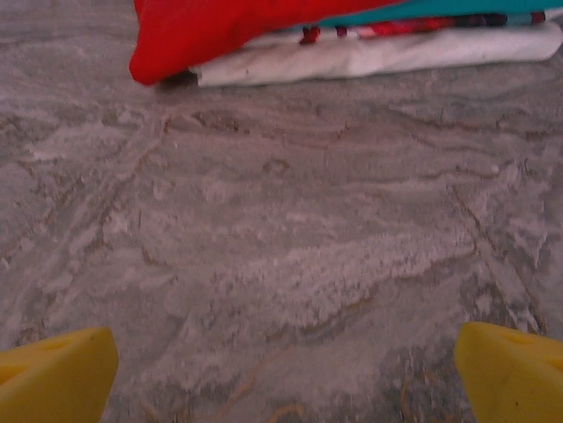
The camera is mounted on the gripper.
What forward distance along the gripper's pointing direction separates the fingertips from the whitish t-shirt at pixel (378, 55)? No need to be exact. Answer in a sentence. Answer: Along the tool axis, the whitish t-shirt at pixel (378, 55) sits beyond the tool tip by 188 mm.
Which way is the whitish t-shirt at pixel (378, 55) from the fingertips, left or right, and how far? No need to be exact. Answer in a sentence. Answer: The horizontal offset in the image from the tool tip to the whitish t-shirt at pixel (378, 55) is 65 mm to the right.
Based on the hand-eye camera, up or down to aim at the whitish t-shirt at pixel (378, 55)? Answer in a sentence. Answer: In image space, the end effector points at the whitish t-shirt at pixel (378, 55) after moving up.
